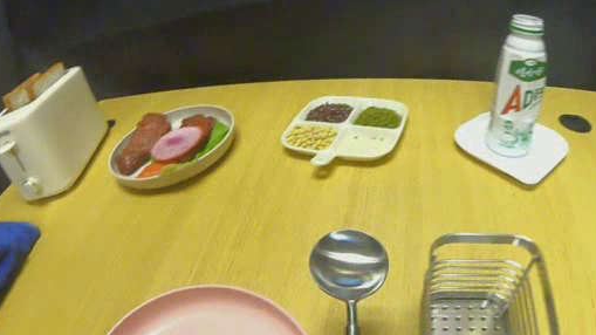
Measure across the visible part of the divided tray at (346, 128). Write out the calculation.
True size ≈ 16.9 cm
Opposite edges: (285, 131), (403, 131)
Size in the image = 403 − 285 = 118 px
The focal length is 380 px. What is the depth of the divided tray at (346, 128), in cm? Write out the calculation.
Depth = focal length × true size ÷ size in the image = 380 × 16.9 ÷ 118 = 54.4 cm
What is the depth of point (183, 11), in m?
0.605
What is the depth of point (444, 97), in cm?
61.9
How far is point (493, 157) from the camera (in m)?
0.463
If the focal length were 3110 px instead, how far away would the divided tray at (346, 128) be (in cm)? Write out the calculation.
Depth = focal length × true size ÷ size in the image = 3110 × 16.9 ÷ 118 = 445.4 cm
